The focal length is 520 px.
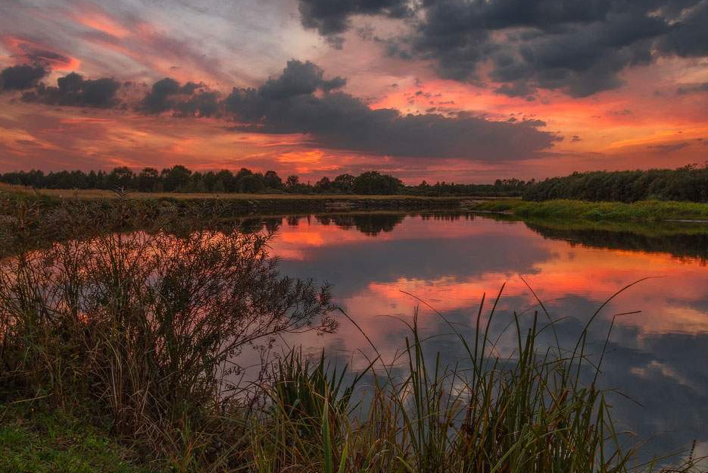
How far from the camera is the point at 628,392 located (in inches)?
284

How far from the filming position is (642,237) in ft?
93.9

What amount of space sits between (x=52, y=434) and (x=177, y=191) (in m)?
22.9

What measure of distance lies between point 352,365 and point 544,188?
250 feet

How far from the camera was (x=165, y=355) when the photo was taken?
5.18 metres

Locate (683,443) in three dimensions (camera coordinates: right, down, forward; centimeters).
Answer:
(383, 241, 571)

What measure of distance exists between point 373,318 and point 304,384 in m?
6.51

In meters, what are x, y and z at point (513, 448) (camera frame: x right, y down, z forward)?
(0.81, 1.07, 2.54)

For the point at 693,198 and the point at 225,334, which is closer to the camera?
the point at 225,334

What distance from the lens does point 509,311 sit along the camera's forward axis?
39.2 ft

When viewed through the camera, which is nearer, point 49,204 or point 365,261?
point 49,204

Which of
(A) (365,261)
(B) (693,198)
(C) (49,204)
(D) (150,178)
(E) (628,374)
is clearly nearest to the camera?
(C) (49,204)

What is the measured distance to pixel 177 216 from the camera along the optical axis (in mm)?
5814

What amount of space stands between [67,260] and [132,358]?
137cm

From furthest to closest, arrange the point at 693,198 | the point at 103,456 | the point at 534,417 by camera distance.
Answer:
the point at 693,198, the point at 103,456, the point at 534,417

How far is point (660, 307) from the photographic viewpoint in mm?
12679

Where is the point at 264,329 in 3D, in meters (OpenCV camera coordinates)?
(-1.00, 1.05, 5.87)

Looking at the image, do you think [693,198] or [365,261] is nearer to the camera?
[365,261]

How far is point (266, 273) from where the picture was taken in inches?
239

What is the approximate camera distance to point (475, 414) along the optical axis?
332 centimetres

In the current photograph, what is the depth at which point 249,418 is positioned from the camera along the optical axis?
15.0ft

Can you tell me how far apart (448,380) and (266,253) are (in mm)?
3087

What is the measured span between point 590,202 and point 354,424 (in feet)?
189
